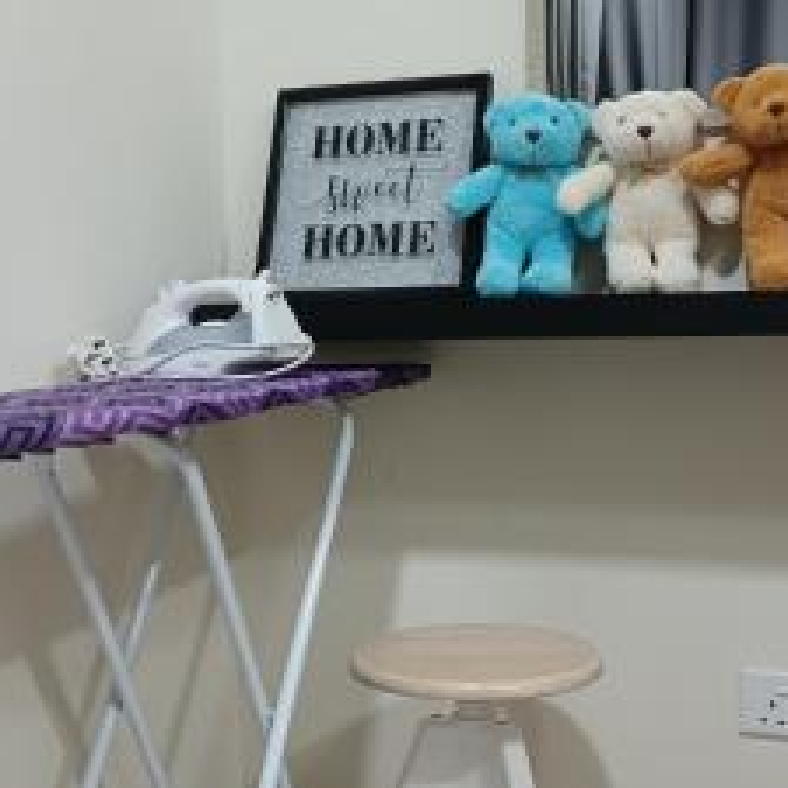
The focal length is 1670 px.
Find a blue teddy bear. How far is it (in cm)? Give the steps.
Pixel: (530, 197)
Edge pixels: (523, 292), (537, 96)
Span in the image = sqrt((537 - 523)^2 + (292 - 96)^2) = 196 px
Actual span: about 26.8 cm
Distance from the camera = focal length * actual span / span in the image = 1670 * 26.8 / 196 = 228.3 cm
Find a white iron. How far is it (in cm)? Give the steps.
Pixel: (204, 341)
Edge pixels: (71, 355), (299, 323)
Span in the image = sqrt((299 - 71)^2 + (355 - 323)^2) = 230 px
Actual span: about 28.5 cm
Distance from the camera = focal length * actual span / span in the image = 1670 * 28.5 / 230 = 206.9 cm
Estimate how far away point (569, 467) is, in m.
2.426
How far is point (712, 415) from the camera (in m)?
2.352
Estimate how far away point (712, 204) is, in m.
2.219
